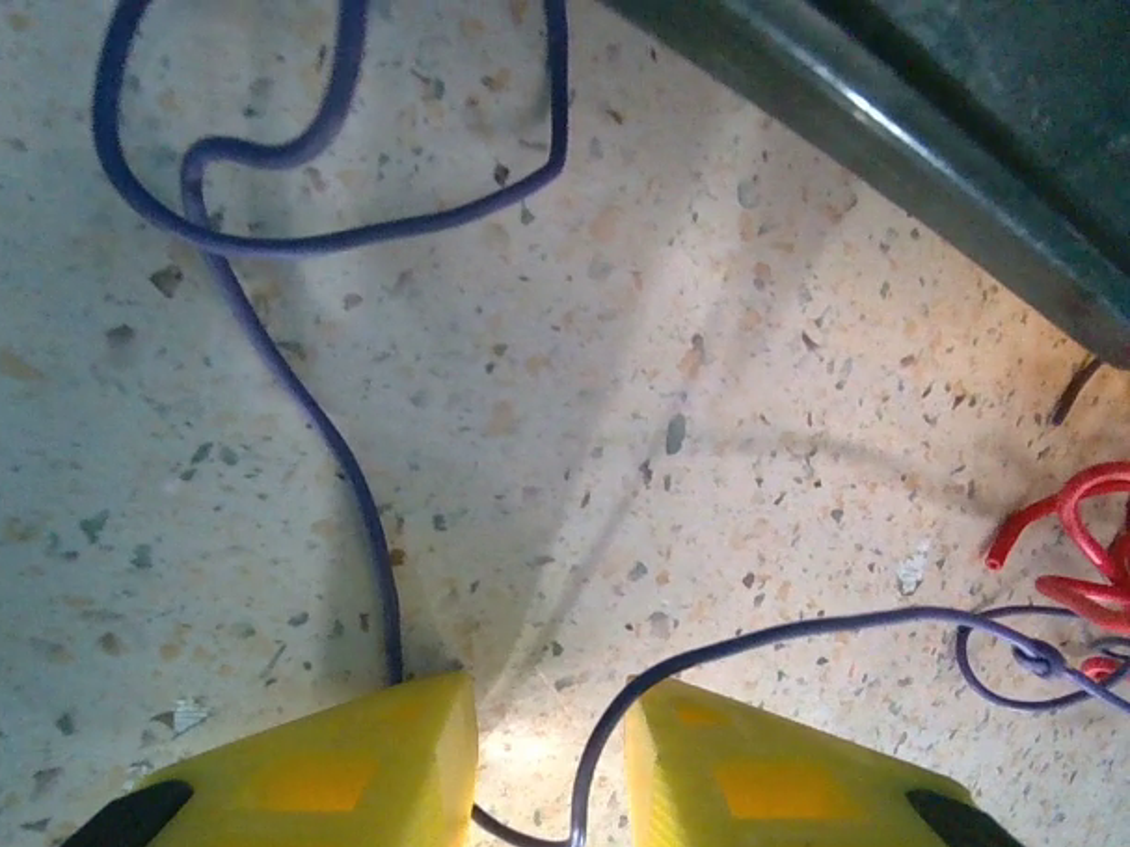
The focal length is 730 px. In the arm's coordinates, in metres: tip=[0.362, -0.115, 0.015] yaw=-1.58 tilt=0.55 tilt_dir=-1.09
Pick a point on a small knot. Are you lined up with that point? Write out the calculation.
Small knot: at (1045, 661)
Going straight down, the gripper lands at: (524, 690)
Gap right in the image ≈ 0.125 m
Gap up in the image ≈ -0.028 m, after correcting for the viewing angle (in raw pixels, the point is above the landing spot)
Image right, in the arm's axes = (cos(yaw), sin(yaw)) = (cos(-1.58), sin(-1.58)) = (-0.009, -1.000)
Image up, in the arm's axes = (-sin(yaw), cos(yaw)) = (1.000, -0.009)
Move = gap right × image right + gap up × image up = 0.125 × (-0.009, -1.000) + (-0.028) × (1.000, -0.009) = (-0.029, -0.125) m
Target = tip + move = (0.362, -0.115) + (-0.029, -0.125) = (0.333, -0.240) m
Length of the move = √((-0.029)² + (-0.125)²) = 0.128 m
Lined up (within 0.02 m)? 0.128 ≥ 0.02, so no
